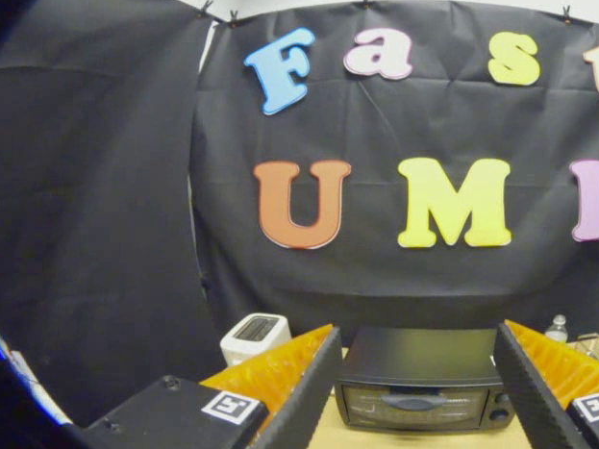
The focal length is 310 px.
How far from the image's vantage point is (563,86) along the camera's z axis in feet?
2.289

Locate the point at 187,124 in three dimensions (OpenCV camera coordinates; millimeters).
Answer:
(-489, -426, 1129)

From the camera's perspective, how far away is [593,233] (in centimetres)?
67.8

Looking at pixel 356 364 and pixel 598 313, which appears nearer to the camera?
pixel 356 364

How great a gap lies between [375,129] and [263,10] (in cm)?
107.0

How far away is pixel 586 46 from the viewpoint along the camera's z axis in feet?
2.115

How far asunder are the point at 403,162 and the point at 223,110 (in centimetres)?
74.1

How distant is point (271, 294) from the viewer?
3.449 feet

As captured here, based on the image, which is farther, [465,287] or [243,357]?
[465,287]

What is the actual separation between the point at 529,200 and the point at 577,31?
988 mm

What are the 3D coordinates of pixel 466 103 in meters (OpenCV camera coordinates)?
(0.512, -0.460, 0.824)

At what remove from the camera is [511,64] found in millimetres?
764

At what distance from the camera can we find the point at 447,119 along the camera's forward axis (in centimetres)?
84.8

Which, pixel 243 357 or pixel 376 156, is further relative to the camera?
pixel 376 156

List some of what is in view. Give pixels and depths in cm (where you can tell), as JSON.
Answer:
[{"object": "small white appliance", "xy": [256, 333], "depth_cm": 74.1}, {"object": "little clear bottle", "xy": [557, 328]}]

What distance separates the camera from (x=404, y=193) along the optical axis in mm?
897

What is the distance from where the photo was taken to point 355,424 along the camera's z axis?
50.3cm

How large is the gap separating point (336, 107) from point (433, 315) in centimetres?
84.3
